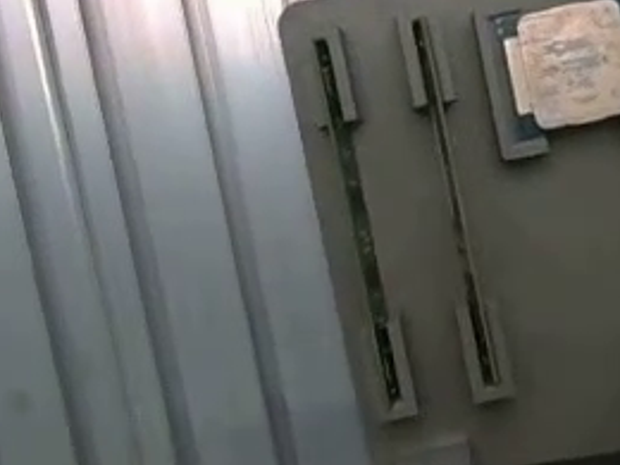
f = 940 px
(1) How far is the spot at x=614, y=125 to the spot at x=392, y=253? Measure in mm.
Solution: 98 mm.
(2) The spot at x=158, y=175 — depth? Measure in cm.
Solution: 37.6 cm.
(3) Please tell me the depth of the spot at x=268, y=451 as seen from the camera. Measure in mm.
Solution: 380 mm.
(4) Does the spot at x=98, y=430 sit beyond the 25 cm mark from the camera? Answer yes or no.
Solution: Yes.
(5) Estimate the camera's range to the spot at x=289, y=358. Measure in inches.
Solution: 14.8 in.
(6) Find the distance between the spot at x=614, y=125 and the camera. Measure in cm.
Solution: 34.7 cm.
